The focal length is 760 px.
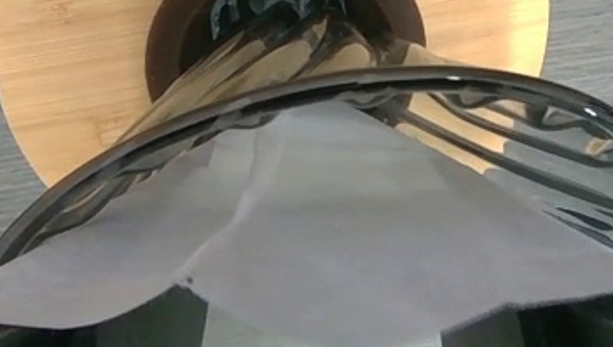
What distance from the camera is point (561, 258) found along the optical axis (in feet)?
0.298

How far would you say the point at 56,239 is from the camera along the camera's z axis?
10.1 cm

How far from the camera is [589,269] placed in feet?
0.286

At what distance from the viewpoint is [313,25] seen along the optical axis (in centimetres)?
14.5

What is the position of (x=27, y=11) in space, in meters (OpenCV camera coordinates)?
(-0.054, -0.032, 0.145)

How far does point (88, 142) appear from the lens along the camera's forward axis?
0.540 ft

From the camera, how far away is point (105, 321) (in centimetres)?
8.0

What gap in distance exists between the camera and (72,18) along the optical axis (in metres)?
0.147

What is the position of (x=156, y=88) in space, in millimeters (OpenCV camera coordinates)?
(-31, -18, 159)

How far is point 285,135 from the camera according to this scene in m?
0.110

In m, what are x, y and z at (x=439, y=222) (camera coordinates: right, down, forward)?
(0.017, 0.006, 0.095)

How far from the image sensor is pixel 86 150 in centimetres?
16.6
